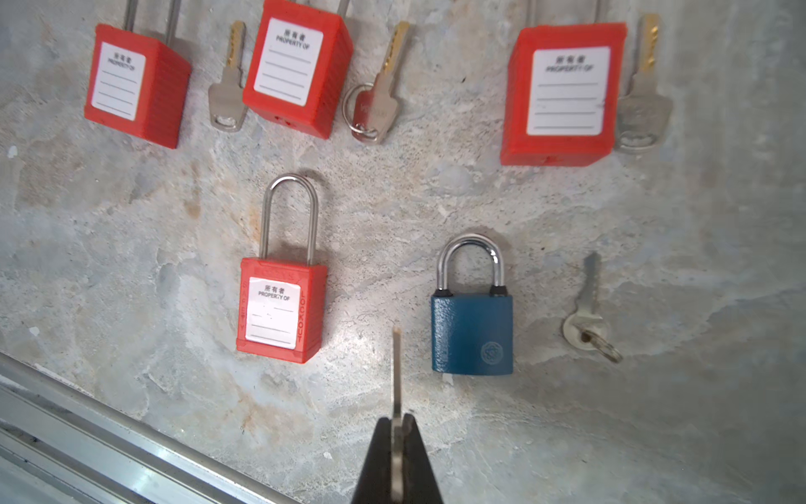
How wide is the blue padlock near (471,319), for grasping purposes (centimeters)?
About 3.7 cm, judging by the image.
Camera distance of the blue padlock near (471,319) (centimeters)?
About 13.1 cm.
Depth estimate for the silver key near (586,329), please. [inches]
Roughly 5.2 in from the viewpoint.
